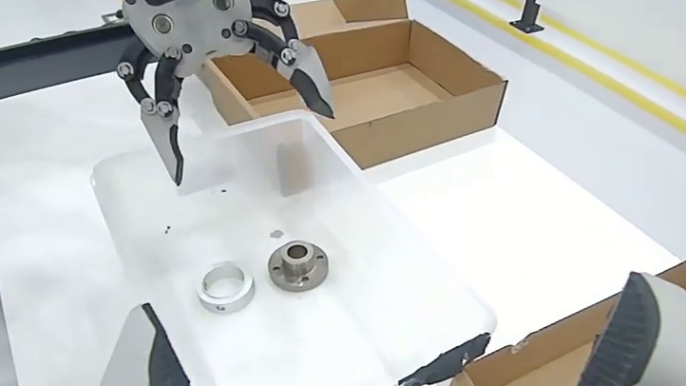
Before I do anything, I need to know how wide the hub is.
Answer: ~5.6 cm
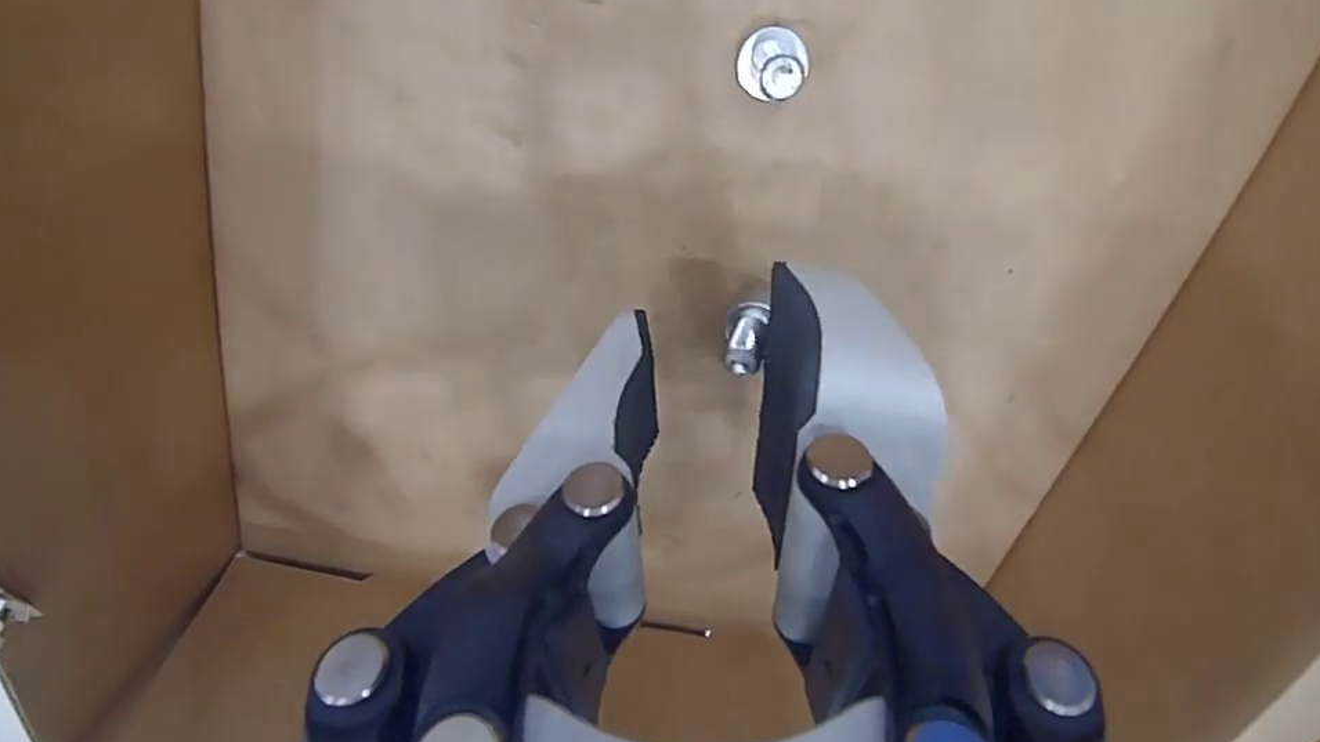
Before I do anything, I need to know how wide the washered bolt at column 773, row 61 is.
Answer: ~1.4 cm
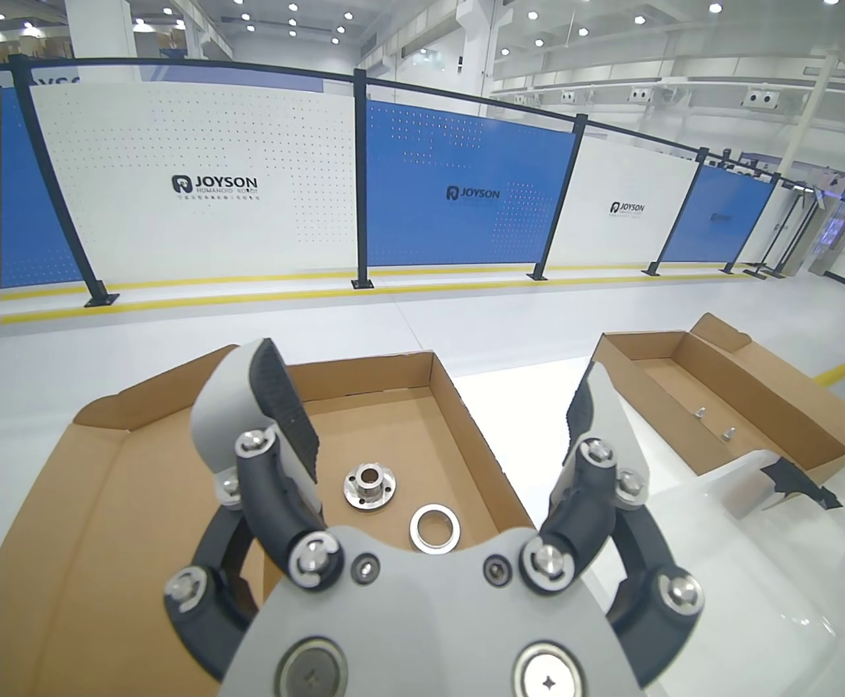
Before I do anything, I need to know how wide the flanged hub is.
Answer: ~5.8 cm
